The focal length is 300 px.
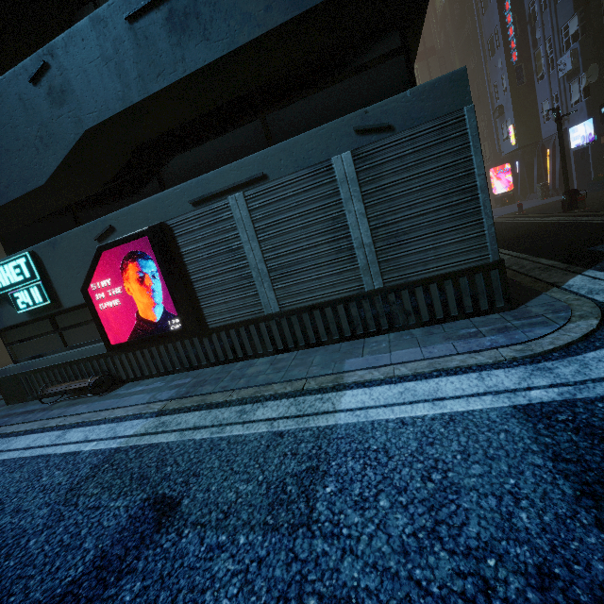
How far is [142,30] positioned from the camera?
16.2ft

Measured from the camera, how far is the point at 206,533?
7.76 ft

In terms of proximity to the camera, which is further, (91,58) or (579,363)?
(91,58)

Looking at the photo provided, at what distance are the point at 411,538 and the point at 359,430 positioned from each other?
1.16 meters

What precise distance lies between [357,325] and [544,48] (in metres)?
24.4

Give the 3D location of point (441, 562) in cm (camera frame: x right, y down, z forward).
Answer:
(79, 148, 171)

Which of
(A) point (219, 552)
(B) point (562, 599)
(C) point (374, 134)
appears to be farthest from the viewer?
(C) point (374, 134)

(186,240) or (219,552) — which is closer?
(219,552)

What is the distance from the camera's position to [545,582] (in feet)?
4.92

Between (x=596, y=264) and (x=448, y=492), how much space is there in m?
6.04

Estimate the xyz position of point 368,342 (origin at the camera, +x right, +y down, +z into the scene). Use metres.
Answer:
(1.12, 0.67, 5.08)

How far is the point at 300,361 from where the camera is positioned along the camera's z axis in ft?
16.8

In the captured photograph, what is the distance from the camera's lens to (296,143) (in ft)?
15.8

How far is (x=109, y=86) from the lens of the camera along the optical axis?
17.4 ft

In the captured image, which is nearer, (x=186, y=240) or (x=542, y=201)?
(x=186, y=240)

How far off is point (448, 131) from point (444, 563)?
4.79 metres

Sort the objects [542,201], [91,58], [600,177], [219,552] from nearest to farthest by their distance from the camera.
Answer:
[219,552]
[91,58]
[600,177]
[542,201]

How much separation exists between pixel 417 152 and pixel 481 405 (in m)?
3.50

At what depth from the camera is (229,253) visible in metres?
5.50

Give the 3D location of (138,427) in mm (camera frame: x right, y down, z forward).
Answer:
(-2497, 1907, 4605)

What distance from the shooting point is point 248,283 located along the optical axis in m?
5.56

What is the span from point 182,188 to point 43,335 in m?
5.68

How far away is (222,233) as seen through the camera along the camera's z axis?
5.44 m
